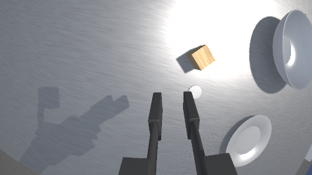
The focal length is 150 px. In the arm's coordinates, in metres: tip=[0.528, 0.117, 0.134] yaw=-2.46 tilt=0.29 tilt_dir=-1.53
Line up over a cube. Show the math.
Cube: at (201, 57)
Spot straight below the gripper: (159, 82)
Gap right in the image ≈ 0.064 m
Gap up in the image ≈ 0.042 m
Image right, in the arm's axes = (cos(yaw), sin(yaw)) = (cos(-2.46), sin(-2.46)) = (-0.777, -0.630)
Image up, in the arm's axes = (-sin(yaw), cos(yaw)) = (0.630, -0.777)
Move = gap right × image right + gap up × image up = 0.064 × (-0.777, -0.630) + 0.042 × (0.630, -0.777) = (-0.023, -0.073) m
Goal = tip + move = (0.528, 0.117) + (-0.023, -0.073) = (0.505, 0.044) m
Length of the move = √((-0.023)² + (-0.073)²) = 0.077 m
Lined up before moving (within 0.02 m)? 0.077 ≥ 0.02, so no
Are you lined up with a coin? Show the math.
Coin: at (195, 91)
Spot straight below the gripper: (159, 82)
Gap right in the image ≈ 0.065 m
Gap up in the image ≈ -0.020 m
Image right, in the arm's axes = (cos(yaw), sin(yaw)) = (cos(-2.46), sin(-2.46)) = (-0.777, -0.630)
Image up, in the arm's axes = (-sin(yaw), cos(yaw)) = (0.630, -0.777)
Move = gap right × image right + gap up × image up = 0.065 × (-0.777, -0.630) + (-0.020) × (0.630, -0.777) = (-0.063, -0.025) m
Goal = tip + move = (0.528, 0.117) + (-0.063, -0.025) = (0.465, 0.092) m
Length of the move = √((-0.063)² + (-0.025)²) = 0.068 m
Lined up (within 0.02 m)? 0.068 ≥ 0.02, so no
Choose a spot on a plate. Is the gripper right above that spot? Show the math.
Plate: at (249, 140)
Spot straight below the gripper: (159, 82)
Gap right in the image ≈ 0.219 m
Gap up in the image ≈ -0.165 m
Image right, in the arm's axes = (cos(yaw), sin(yaw)) = (cos(-2.46), sin(-2.46)) = (-0.777, -0.630)
Image up, in the arm's axes = (-sin(yaw), cos(yaw)) = (0.630, -0.777)
Move = gap right × image right + gap up × image up = 0.219 × (-0.777, -0.630) + (-0.165) × (0.630, -0.777) = (-0.274, -0.010) m
Goal = tip + move = (0.528, 0.117) + (-0.274, -0.010) = (0.254, 0.107) m
Length of the move = √((-0.274)² + (-0.010)²) = 0.274 m
Lined up (within 0.02 m)? 0.274 ≥ 0.02, so no
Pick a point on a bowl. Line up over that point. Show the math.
Bowl: at (295, 50)
Spot straight below the gripper: (159, 82)
Gap right in the image ≈ 0.377 m
Gap up in the image ≈ 0.066 m
Image right, in the arm's axes = (cos(yaw), sin(yaw)) = (cos(-2.46), sin(-2.46)) = (-0.777, -0.630)
Image up, in the arm's axes = (-sin(yaw), cos(yaw)) = (0.630, -0.777)
Move = gap right × image right + gap up × image up = 0.377 × (-0.777, -0.630) + 0.066 × (0.630, -0.777) = (-0.251, -0.289) m
Goal = tip + move = (0.528, 0.117) + (-0.251, -0.289) = (0.277, -0.172) m
Length of the move = √((-0.251)² + (-0.289)²) = 0.383 m
Lined up before moving (within 0.02 m)? 0.383 ≥ 0.02, so no
